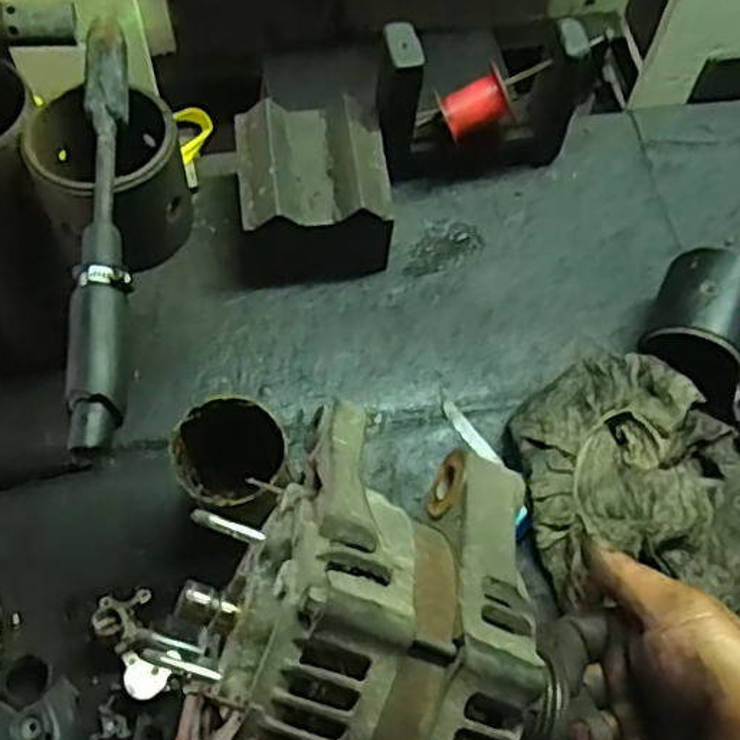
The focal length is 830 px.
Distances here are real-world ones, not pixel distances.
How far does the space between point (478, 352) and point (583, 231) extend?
0.534 feet

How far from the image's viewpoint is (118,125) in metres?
0.479

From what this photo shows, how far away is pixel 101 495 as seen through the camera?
24.74 inches

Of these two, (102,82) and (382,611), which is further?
(102,82)

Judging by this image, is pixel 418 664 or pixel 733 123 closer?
pixel 418 664

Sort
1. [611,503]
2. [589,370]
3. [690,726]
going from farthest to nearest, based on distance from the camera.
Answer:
1. [589,370]
2. [611,503]
3. [690,726]

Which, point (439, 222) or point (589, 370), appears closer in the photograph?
point (589, 370)

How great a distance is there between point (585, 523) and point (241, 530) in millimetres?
367

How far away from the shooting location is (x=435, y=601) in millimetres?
262

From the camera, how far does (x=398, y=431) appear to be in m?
0.659

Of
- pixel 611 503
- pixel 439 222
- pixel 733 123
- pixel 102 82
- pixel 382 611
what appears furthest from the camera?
pixel 733 123

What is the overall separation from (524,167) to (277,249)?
0.820 feet

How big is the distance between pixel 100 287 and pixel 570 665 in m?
0.300

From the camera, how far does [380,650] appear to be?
0.241 meters

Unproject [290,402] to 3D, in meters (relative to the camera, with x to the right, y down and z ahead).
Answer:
(-0.065, 0.027, 0.664)

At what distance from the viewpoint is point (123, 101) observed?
48.2 cm

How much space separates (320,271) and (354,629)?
1.688ft

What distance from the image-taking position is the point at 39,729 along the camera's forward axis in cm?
52.1

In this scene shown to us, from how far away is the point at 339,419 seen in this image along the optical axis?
292 millimetres

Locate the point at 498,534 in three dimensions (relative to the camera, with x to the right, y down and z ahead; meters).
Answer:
(0.045, 0.059, 0.290)

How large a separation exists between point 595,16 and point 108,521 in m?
1.003

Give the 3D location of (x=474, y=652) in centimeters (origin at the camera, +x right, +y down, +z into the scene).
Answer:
(3.2, 8.6, 24.8)

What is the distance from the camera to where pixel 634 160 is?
0.810 m
